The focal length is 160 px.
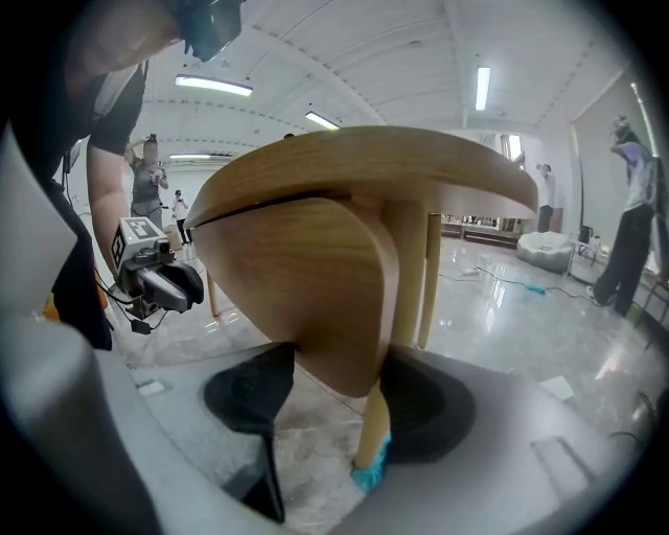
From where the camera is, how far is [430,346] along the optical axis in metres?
0.478

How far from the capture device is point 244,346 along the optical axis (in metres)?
0.506

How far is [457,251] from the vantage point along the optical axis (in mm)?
1900

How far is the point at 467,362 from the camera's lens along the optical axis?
38.4 cm

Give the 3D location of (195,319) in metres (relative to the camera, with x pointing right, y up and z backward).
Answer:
(-0.730, -0.270, -0.635)

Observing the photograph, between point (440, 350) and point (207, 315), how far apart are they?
106.7 cm

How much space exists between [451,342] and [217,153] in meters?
6.382

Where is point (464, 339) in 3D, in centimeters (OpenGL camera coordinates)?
(49.6, -27.9, -48.2)

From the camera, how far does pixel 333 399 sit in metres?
0.339

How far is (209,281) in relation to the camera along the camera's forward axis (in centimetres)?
62.3

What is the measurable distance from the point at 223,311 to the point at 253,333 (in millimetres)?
297

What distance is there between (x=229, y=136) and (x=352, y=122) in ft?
10.823

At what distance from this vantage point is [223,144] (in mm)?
3284

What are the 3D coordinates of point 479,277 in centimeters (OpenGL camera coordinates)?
(118.1, -8.4, -104.5)

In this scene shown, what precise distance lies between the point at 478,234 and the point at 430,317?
12.440 ft

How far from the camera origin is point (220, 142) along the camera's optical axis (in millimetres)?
3154

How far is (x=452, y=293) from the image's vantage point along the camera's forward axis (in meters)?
0.842
